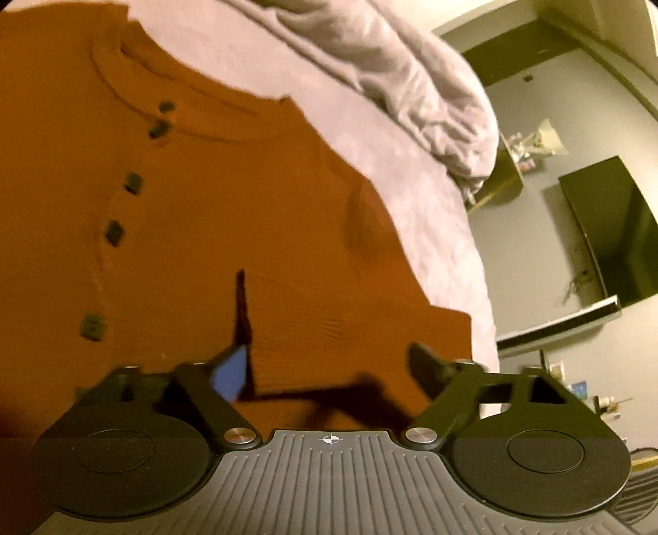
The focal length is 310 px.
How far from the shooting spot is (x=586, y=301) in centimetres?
126.9

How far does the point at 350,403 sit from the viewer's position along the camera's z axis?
17.9cm

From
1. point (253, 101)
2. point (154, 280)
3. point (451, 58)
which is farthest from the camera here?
point (451, 58)

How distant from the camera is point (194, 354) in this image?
12.3 cm

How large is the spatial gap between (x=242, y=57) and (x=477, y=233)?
2.06 metres

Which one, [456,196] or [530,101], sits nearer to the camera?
[456,196]

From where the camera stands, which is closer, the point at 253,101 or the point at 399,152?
the point at 253,101

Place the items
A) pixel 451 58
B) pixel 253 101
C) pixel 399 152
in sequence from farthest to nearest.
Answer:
pixel 451 58 → pixel 399 152 → pixel 253 101

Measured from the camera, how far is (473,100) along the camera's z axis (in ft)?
1.80

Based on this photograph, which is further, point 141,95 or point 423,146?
point 423,146

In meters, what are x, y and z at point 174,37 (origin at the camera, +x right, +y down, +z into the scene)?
(-0.131, -0.197, 0.175)

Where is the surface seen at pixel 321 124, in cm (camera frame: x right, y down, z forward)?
(-0.9, -15.6, 29.6)

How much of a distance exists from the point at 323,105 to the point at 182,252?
26.4 cm

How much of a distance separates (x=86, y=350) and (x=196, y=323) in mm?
54

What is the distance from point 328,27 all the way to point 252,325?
0.40 m

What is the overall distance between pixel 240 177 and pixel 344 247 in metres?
0.10

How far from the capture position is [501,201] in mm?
1898

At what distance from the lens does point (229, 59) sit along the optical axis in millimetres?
219

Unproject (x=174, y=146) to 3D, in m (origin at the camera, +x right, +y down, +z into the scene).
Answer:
(-0.088, -0.071, 0.147)

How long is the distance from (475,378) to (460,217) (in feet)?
1.82

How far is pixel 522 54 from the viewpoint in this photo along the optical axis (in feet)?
6.97

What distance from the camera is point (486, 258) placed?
6.063ft

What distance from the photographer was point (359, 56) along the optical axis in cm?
37.3
